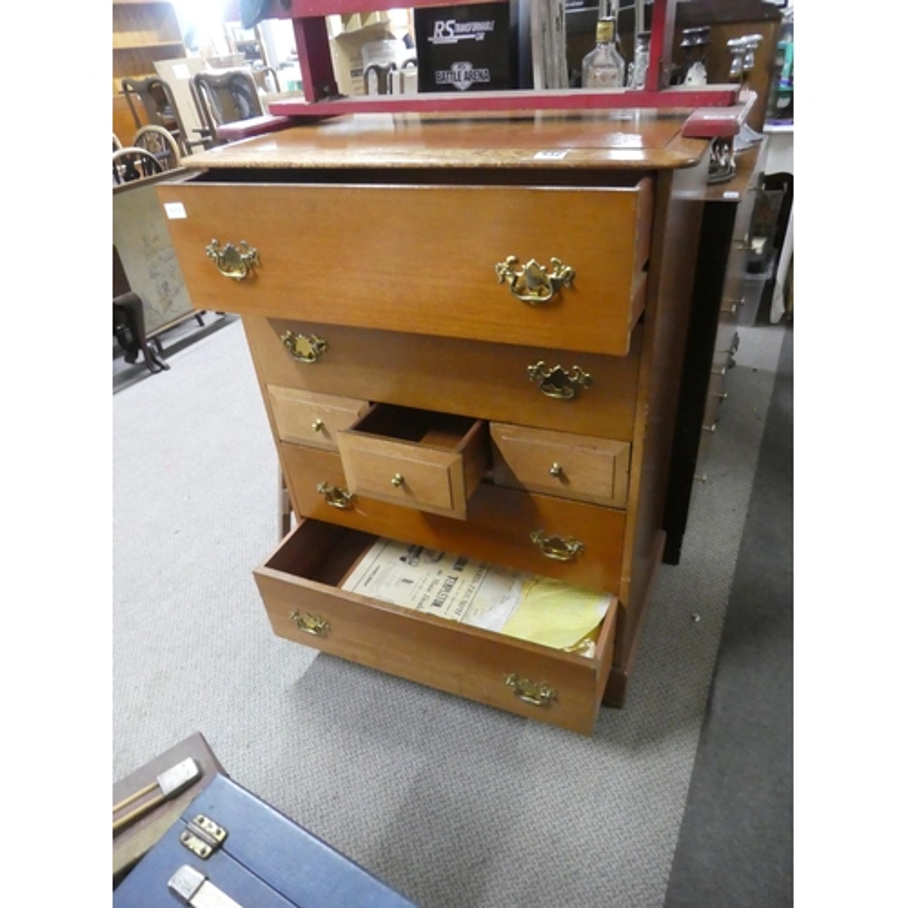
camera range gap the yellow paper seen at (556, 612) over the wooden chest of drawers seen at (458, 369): 29 centimetres
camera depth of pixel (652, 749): 185 centimetres
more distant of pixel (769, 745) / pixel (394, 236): Pixel (769, 745)
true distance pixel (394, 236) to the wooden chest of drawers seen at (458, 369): 31 centimetres
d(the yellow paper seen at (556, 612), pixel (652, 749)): 37 centimetres
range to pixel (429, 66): 194 centimetres
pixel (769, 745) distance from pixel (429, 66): 169 centimetres
